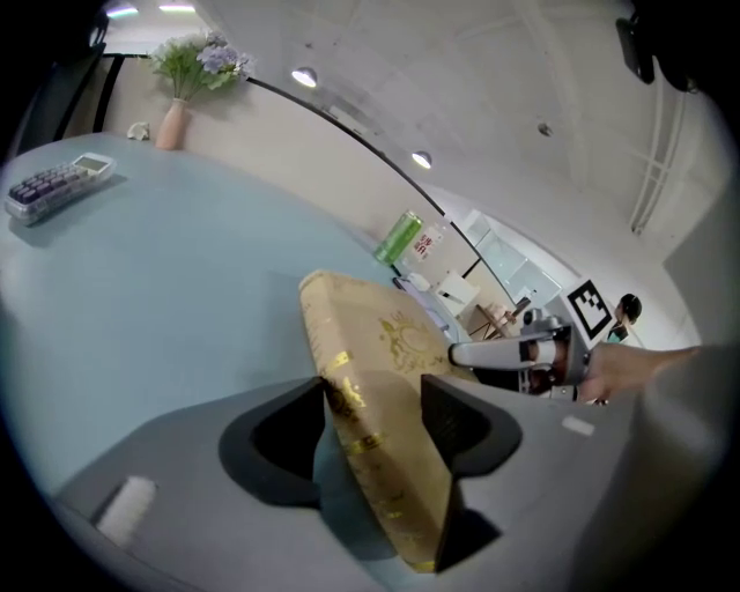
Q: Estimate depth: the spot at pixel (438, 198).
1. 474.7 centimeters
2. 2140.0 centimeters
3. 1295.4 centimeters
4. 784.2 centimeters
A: 1
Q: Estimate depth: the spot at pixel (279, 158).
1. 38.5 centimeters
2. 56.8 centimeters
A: 1
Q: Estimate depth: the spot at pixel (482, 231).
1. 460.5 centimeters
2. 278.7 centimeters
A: 1
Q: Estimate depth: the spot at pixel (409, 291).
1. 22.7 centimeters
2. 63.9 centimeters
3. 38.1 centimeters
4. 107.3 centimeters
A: 3
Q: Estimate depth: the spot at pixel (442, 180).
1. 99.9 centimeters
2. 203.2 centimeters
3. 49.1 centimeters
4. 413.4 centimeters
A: 4
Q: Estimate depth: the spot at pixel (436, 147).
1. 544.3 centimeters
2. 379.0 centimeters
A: 2
